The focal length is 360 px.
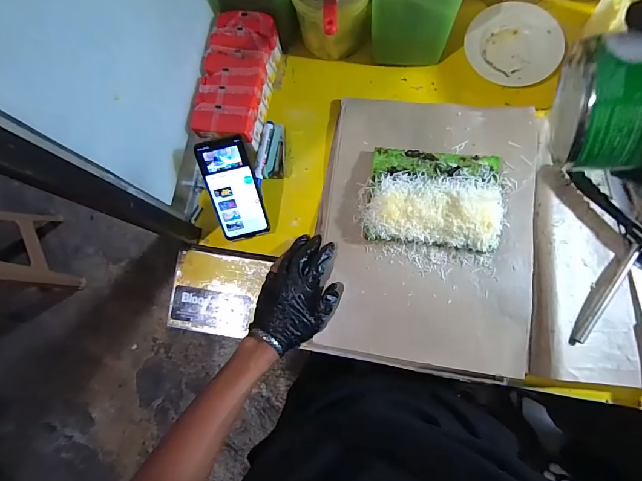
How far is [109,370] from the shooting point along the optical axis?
1567 mm

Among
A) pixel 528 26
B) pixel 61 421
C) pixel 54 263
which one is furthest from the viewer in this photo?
pixel 54 263

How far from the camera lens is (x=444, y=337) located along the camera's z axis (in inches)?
20.28

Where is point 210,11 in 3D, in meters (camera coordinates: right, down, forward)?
(-0.169, -0.353, 0.553)

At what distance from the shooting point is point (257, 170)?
578 mm

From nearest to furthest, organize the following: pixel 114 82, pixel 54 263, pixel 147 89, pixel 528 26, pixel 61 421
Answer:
pixel 114 82 < pixel 147 89 < pixel 528 26 < pixel 61 421 < pixel 54 263

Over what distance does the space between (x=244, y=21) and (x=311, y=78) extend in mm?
135

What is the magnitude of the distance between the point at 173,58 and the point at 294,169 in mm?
229

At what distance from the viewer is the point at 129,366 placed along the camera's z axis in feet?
5.250

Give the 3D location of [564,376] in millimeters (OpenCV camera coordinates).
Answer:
(322, 180, 476)

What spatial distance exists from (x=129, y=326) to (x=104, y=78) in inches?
58.18

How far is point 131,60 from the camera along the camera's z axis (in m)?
0.415

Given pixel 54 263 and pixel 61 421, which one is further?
pixel 54 263

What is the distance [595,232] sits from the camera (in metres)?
0.514

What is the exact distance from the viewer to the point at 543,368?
490 millimetres

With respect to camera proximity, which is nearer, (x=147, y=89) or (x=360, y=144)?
(x=147, y=89)

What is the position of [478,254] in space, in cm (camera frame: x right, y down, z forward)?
(23.1, 2.1, 52.6)

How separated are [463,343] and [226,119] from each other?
1.551ft

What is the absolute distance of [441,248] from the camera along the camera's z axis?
52.9 centimetres

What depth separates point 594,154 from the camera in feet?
0.625

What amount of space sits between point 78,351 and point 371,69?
1.609 meters

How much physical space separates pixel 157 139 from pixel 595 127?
472mm

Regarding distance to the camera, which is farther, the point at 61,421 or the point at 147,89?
the point at 61,421
